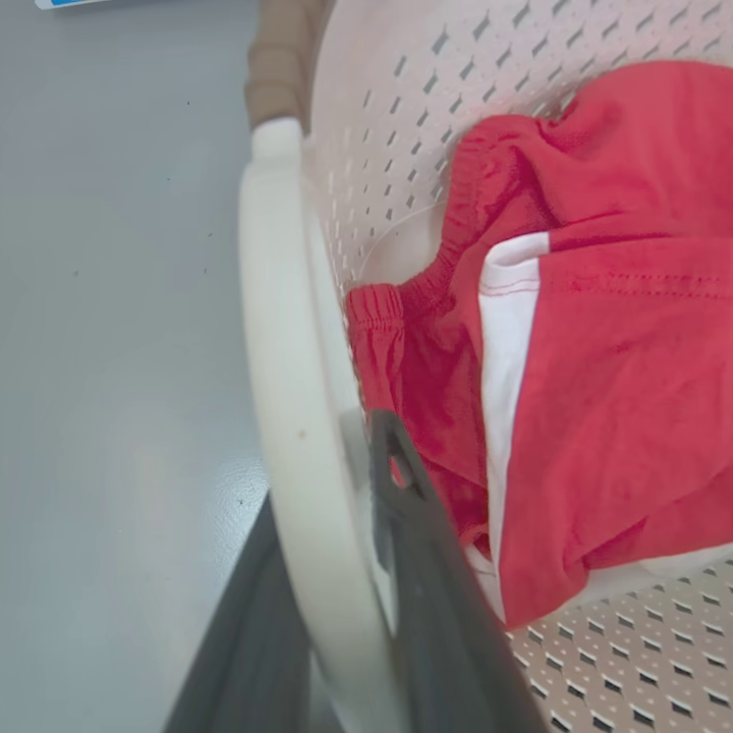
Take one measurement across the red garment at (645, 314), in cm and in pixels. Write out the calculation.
Real size ≈ 14.9 cm
Edges: (583, 88), (709, 545)
Size in the image = √((709 − 583)² + (545 − 88)²) = 474 px
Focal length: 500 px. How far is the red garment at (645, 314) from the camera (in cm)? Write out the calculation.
Distance from the camera = focal length × real size ÷ size in the image = 500 × 14.9 ÷ 474 = 15.7 cm
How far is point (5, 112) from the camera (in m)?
0.389
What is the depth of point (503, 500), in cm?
15.0
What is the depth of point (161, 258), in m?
0.394
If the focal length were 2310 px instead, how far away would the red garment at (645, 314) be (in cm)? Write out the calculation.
Distance from the camera = focal length × real size ÷ size in the image = 2310 × 14.9 ÷ 474 = 72.6 cm
